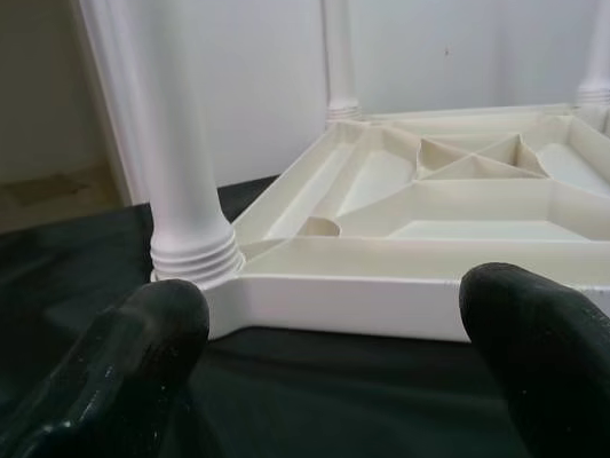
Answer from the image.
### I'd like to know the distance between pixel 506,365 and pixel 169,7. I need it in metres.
Best guess: 0.21 m.

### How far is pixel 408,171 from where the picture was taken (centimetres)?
Pixel 408,171 sits about 50 cm away.

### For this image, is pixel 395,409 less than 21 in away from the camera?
Yep

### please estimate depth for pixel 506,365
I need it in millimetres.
I'd estimate 86 mm.

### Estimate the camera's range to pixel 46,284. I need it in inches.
15 in or so.

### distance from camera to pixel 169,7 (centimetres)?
The depth is 22 cm.

